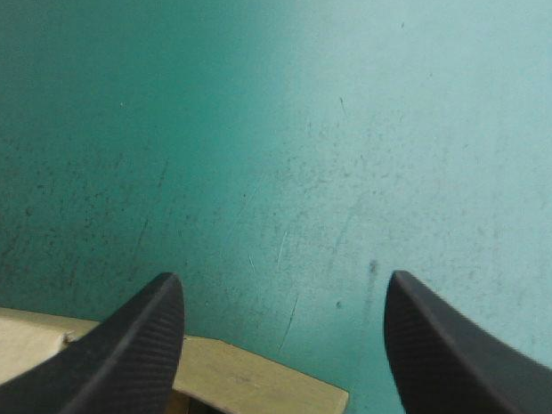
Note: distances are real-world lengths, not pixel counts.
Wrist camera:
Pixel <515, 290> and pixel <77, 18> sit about 48.0 cm from each other.
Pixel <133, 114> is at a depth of 41.3 cm.
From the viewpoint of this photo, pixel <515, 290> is 31.2 cm away.
